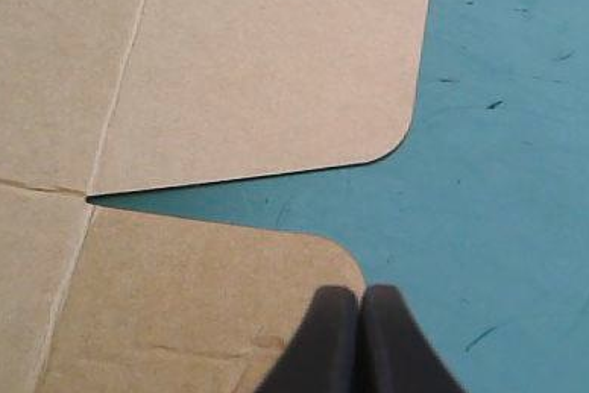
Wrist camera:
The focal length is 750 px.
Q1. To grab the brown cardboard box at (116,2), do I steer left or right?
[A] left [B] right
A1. [A] left

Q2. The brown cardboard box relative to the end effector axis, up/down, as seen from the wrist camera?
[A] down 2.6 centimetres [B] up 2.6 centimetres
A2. [B] up 2.6 centimetres

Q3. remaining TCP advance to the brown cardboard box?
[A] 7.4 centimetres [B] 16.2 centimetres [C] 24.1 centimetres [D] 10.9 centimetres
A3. [B] 16.2 centimetres

